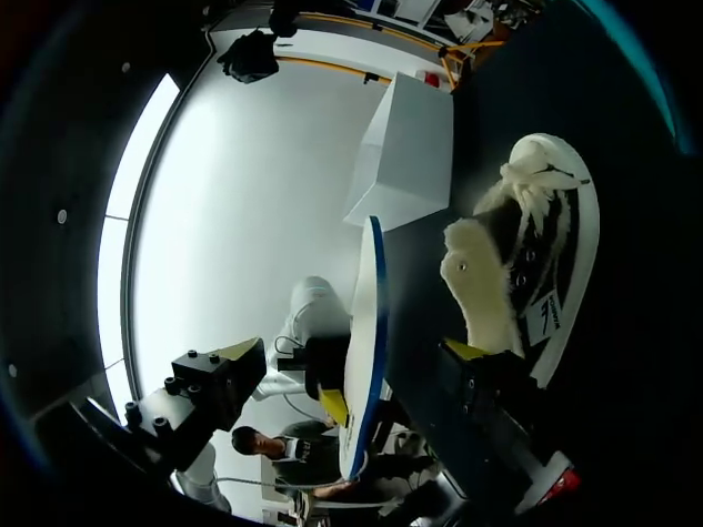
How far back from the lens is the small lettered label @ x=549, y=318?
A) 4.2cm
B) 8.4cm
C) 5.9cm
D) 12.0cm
D
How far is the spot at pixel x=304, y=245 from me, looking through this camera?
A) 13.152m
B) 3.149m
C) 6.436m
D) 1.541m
D
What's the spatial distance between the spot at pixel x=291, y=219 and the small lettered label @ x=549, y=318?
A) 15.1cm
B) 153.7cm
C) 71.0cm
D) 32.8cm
B
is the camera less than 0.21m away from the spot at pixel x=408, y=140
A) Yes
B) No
B
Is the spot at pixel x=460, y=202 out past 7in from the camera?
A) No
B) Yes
B
